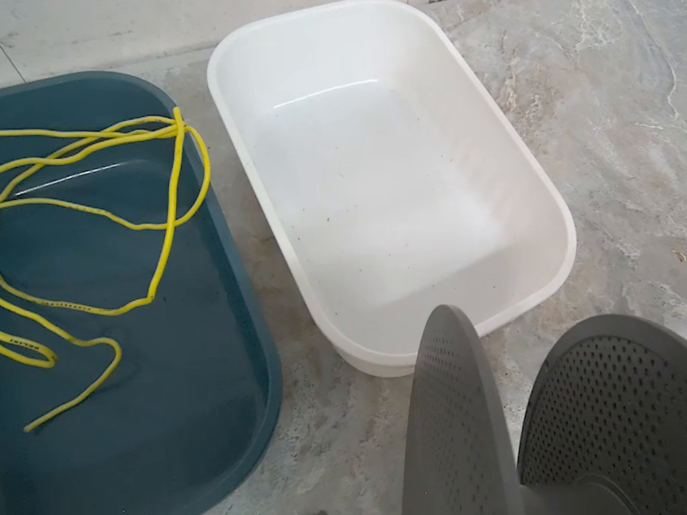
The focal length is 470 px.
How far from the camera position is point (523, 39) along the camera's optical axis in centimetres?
42.9

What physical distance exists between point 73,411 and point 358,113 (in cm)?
25.8

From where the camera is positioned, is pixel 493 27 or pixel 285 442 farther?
pixel 493 27

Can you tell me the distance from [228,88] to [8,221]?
15.3cm

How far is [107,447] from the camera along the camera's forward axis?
272 mm

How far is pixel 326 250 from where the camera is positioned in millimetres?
325

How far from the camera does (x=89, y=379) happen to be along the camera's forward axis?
11.33 inches

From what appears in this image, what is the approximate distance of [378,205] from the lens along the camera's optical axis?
34.1cm

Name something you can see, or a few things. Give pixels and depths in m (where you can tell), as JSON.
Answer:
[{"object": "glossy white tub", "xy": [570, 237], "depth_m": 0.255}, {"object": "loosely coiled yellow wire", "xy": [178, 124]}]

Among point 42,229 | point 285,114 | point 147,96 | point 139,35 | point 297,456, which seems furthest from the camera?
point 139,35

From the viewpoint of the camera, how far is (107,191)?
337 millimetres

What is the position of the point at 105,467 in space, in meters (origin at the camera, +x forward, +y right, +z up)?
(0.268, -0.119, -0.102)

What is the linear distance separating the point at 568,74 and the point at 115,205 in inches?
15.02

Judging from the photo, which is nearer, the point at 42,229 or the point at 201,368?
the point at 201,368

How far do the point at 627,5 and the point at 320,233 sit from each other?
1.365ft

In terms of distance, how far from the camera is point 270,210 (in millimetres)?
264

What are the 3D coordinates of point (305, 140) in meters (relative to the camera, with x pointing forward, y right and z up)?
(0.366, -0.026, 0.081)

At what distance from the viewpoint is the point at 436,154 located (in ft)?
1.184
